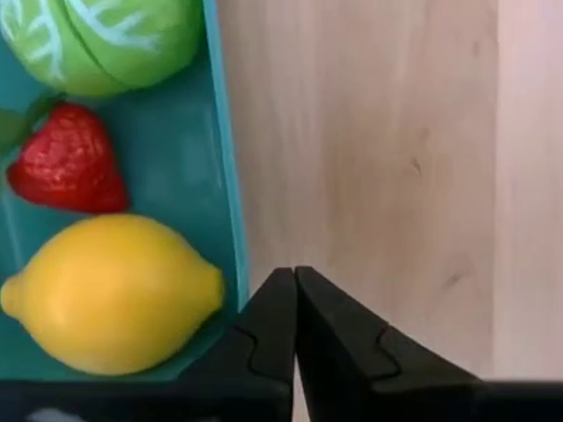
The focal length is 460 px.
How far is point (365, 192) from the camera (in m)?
0.134
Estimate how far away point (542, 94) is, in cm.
12.2
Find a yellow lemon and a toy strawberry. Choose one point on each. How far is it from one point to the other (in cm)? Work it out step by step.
Yellow lemon: at (111, 297), depth ≈ 10.8 cm
Toy strawberry: at (65, 177), depth ≈ 12.8 cm
Gap across the image ≈ 3.5 cm
Depth gap = 12.8 − 10.8 = 2.0 cm
Distance = √(gap across the image² + depth gap²) = √(3.5² + 2.0²) = 4.0 cm
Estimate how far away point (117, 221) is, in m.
0.120
